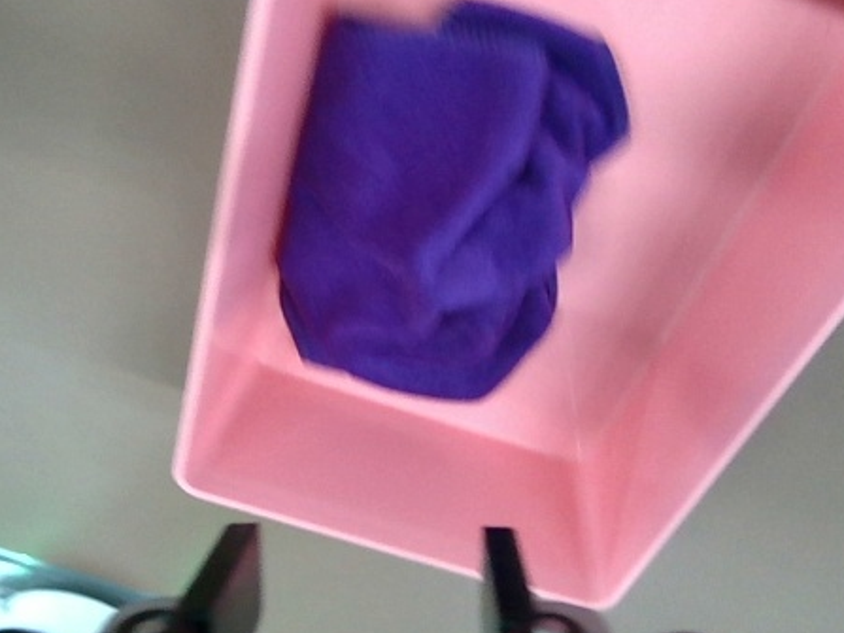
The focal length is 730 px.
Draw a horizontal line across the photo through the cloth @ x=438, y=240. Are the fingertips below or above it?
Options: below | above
below

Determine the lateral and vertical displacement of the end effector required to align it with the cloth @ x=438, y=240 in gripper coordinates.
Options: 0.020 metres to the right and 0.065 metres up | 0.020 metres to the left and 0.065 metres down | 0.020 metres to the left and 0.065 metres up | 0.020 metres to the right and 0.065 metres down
0.020 metres to the right and 0.065 metres up

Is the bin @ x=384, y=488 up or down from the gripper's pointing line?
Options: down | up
down

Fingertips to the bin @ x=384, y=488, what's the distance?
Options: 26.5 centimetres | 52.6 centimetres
26.5 centimetres

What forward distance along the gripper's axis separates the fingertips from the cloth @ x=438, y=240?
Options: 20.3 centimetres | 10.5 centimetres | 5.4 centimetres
20.3 centimetres

